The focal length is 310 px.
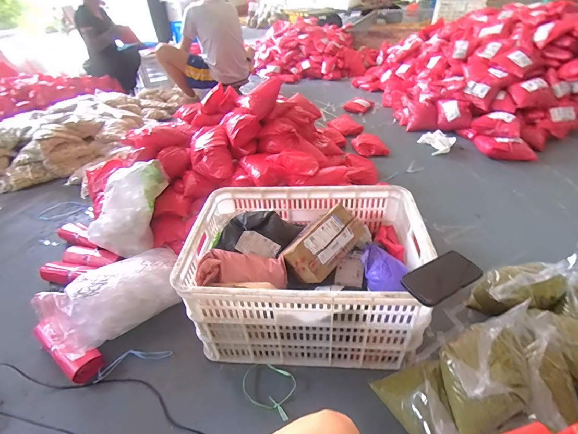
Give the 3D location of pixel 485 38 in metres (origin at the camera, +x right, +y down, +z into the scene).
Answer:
(1.335, -1.215, 2.082)

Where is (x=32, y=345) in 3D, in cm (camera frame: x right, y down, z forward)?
(-75.1, 37.4, 89.5)

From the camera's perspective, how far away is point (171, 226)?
115.8 cm

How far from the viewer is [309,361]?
0.834m

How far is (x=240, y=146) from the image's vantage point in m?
1.238

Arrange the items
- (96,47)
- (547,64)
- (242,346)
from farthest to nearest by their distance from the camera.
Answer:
(96,47)
(547,64)
(242,346)

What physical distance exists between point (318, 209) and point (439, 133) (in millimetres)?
1192

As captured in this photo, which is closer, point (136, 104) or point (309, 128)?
point (309, 128)

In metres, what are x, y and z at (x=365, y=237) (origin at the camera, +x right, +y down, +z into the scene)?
(0.234, 0.061, 0.933)

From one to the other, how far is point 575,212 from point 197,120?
66.94 inches

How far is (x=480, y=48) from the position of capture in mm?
2049

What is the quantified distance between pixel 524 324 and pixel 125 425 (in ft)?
3.345

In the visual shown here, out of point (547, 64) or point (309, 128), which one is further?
point (547, 64)

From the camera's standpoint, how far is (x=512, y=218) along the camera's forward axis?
1.247m

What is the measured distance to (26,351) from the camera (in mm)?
889

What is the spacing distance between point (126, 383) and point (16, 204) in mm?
1186

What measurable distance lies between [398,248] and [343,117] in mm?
1373

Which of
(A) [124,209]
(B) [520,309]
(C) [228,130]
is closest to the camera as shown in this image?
(B) [520,309]

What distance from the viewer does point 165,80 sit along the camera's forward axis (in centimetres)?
256.5

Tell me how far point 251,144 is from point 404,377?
963 mm

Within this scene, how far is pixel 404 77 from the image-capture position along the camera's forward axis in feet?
7.769

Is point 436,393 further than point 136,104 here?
No

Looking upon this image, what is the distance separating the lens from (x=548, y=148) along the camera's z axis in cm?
174.5
